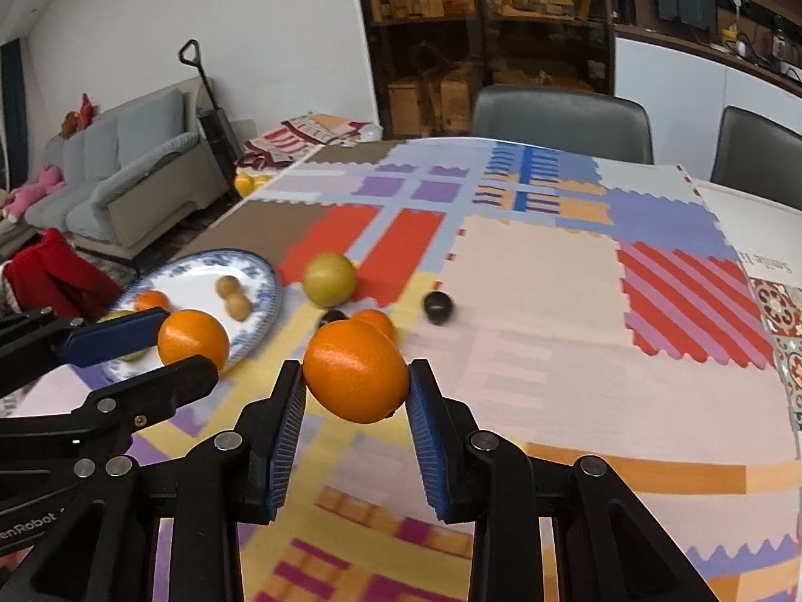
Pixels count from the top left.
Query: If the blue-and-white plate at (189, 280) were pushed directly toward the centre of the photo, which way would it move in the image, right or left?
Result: right
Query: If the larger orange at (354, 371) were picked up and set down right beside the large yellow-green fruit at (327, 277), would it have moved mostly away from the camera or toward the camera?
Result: away from the camera
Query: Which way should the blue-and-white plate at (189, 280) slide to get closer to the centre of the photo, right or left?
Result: right
